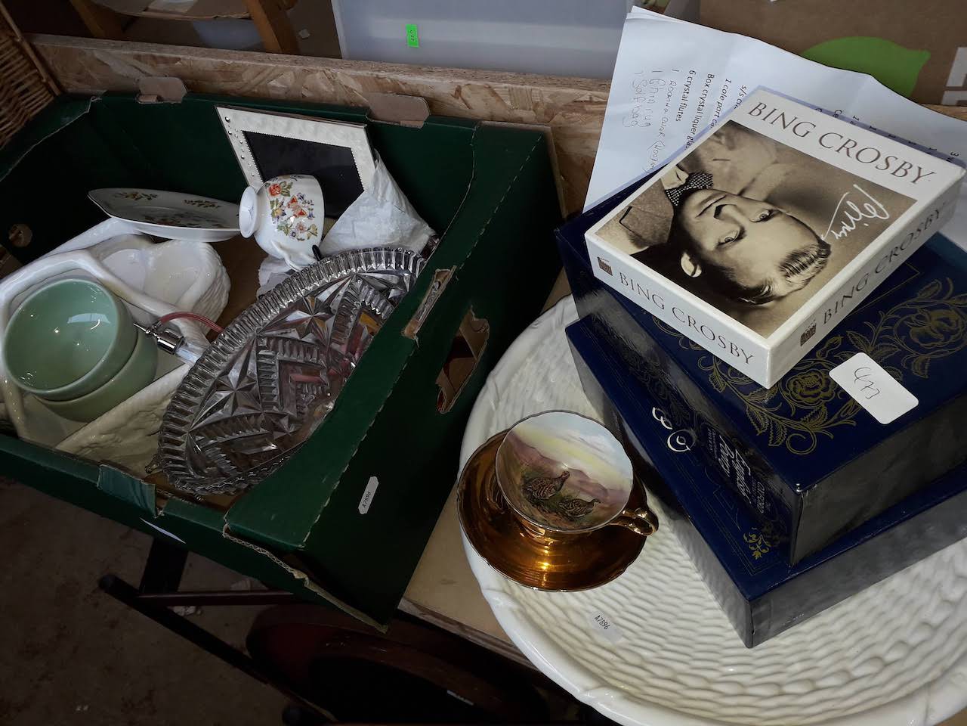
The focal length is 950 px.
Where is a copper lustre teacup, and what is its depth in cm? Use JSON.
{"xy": [569, 476], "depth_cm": 64.5}
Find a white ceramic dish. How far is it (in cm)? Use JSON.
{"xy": [169, 213], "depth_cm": 89.4}
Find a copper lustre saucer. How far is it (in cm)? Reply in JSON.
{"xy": [538, 543], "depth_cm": 63.9}
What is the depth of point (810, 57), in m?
0.63
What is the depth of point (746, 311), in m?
0.51
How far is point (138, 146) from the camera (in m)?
0.94
